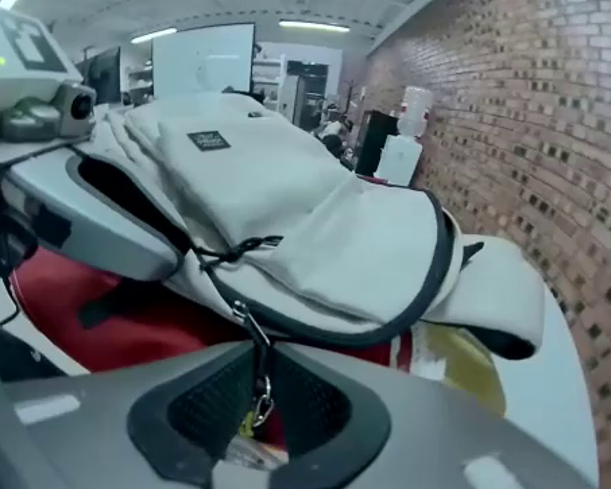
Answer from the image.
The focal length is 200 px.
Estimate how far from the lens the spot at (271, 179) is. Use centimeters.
Around 20.2 centimeters.
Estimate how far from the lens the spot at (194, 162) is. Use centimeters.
Around 16.5 centimeters.
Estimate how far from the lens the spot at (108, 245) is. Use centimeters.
Around 6.5 centimeters.
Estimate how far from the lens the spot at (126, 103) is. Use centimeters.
Around 210.2 centimeters.
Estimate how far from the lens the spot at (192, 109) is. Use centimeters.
Around 22.3 centimeters.
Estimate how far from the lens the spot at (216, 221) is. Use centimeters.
Around 15.0 centimeters.
